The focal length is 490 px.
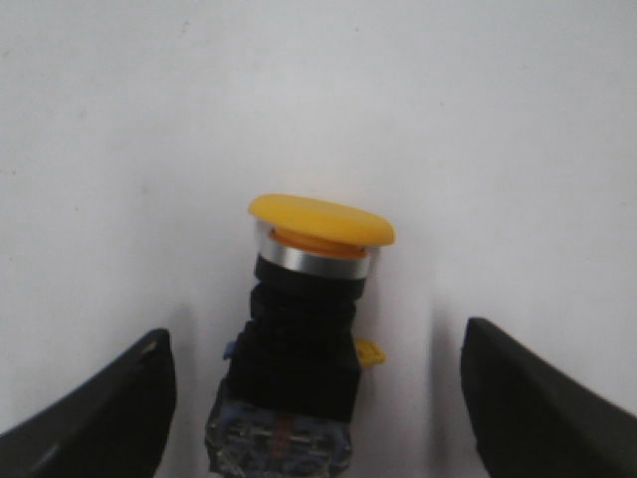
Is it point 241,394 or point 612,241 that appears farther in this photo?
point 612,241

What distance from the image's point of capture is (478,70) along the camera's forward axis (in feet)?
0.437

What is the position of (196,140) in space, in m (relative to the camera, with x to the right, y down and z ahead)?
(-0.033, -0.023, 0.128)

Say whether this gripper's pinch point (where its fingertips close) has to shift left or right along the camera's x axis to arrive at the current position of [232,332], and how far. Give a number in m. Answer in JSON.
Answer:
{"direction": "left", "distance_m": 0.025}

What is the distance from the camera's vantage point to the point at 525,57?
0.133 metres

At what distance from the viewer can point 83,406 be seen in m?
0.080

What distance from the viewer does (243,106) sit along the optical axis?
128 millimetres

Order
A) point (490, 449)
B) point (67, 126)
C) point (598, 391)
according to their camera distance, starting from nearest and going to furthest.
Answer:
point (490, 449) < point (67, 126) < point (598, 391)

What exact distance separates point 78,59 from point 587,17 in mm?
134

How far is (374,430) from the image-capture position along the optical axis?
141mm

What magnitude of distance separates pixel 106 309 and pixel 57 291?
0.013 m

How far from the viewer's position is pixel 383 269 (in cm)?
13.5

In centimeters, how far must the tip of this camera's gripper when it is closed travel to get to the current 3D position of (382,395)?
3.2

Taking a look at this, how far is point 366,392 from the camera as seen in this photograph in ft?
0.458

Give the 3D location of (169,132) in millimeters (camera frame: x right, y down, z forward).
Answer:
(-40, -25, 127)

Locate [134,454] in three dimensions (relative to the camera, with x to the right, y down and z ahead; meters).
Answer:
(-0.035, 0.042, 0.091)

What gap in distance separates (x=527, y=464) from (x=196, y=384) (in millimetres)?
86

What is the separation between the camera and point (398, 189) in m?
0.134

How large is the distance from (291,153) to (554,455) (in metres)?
0.089

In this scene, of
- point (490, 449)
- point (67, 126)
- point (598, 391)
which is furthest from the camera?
point (598, 391)

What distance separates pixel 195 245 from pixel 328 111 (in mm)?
51

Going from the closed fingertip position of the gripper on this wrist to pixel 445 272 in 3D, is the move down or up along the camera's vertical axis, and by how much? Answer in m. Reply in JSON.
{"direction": "up", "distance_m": 0.020}

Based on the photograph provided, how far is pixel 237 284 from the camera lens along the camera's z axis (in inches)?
5.20

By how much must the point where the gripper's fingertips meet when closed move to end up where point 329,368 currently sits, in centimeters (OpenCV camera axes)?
(0.1, -0.1, -0.8)

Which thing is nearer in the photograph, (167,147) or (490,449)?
(490,449)

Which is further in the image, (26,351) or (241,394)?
(26,351)

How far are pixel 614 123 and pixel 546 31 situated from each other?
32mm
